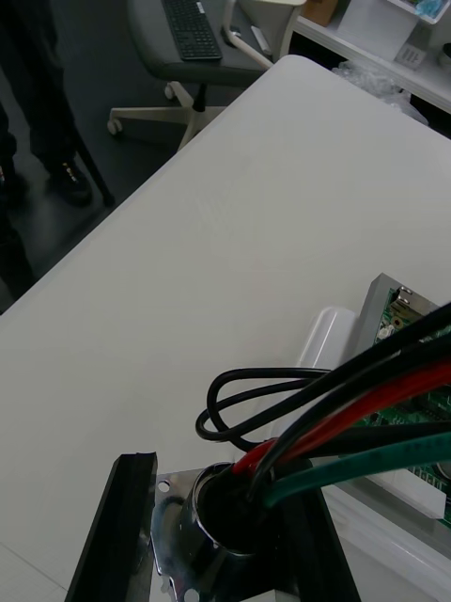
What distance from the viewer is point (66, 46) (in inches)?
72.30

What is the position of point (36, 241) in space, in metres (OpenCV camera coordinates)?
(-0.638, -0.200, 1.256)

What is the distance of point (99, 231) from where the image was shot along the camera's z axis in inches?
16.33

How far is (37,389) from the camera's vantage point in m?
0.318

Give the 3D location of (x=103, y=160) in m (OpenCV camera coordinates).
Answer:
(-0.489, -0.575, 1.515)

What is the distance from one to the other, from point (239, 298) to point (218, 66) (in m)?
0.960

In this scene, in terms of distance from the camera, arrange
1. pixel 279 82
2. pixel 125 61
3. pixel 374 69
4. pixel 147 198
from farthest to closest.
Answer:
pixel 374 69, pixel 125 61, pixel 279 82, pixel 147 198

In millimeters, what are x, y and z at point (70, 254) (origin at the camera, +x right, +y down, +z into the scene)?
(-161, -48, 391)

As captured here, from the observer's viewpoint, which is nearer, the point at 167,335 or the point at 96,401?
the point at 96,401

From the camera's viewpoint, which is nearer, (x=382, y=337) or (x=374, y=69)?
(x=382, y=337)

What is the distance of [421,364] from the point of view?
0.206 ft

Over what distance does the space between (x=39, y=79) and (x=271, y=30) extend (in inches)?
36.06

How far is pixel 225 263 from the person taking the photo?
433 millimetres

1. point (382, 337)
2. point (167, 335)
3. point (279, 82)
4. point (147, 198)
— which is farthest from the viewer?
point (279, 82)

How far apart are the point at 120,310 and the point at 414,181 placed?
0.529m

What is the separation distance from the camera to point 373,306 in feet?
0.884

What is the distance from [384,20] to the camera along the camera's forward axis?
6.812 feet

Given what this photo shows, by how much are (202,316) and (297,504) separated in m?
0.317

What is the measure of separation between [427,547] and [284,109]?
62.4 centimetres

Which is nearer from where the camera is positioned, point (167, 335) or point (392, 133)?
point (167, 335)

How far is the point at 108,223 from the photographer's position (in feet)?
1.391

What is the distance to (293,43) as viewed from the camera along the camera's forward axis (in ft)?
7.746

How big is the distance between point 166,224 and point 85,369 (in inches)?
7.74
